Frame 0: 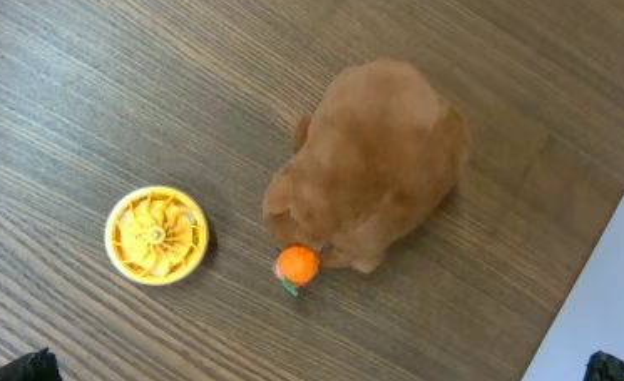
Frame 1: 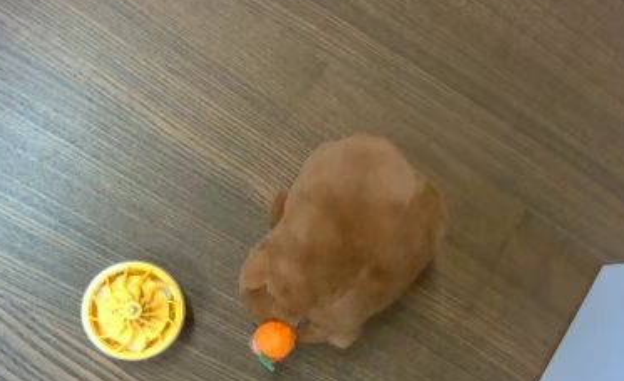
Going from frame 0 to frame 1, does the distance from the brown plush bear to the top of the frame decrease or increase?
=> Increase
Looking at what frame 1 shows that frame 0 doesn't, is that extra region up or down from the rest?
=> Up
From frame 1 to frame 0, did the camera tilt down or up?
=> Down
